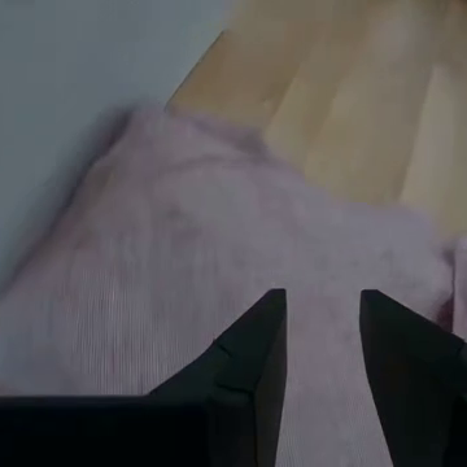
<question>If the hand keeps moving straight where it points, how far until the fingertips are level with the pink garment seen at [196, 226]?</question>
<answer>around 2.9 inches</answer>
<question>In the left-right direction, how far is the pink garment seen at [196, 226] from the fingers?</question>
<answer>1.9 inches to the left</answer>
